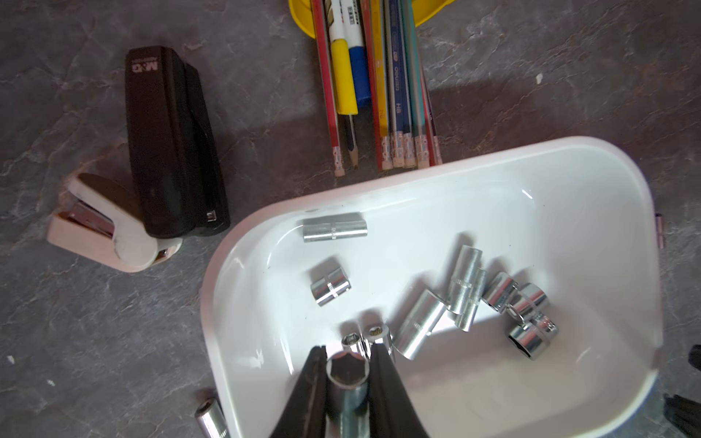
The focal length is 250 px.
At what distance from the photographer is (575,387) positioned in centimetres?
17.0

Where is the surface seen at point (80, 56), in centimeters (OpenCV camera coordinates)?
(-17.5, -9.9, 16.0)

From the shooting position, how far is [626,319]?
6.49 inches

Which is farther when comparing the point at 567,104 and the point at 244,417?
the point at 567,104

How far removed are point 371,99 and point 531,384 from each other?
0.226 metres

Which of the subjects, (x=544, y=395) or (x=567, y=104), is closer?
(x=544, y=395)

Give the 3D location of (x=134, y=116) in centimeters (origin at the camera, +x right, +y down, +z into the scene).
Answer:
(-11.3, -5.0, 13.0)

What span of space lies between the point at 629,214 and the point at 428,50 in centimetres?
16.4

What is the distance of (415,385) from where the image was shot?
19.6cm

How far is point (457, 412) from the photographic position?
0.179 metres

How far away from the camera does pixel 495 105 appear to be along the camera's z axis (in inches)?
7.35

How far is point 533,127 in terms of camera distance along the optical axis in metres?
0.191

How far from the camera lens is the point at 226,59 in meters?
0.168

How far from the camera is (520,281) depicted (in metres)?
0.198

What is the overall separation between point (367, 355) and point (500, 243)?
13.2 centimetres

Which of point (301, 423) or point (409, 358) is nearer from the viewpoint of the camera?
point (301, 423)
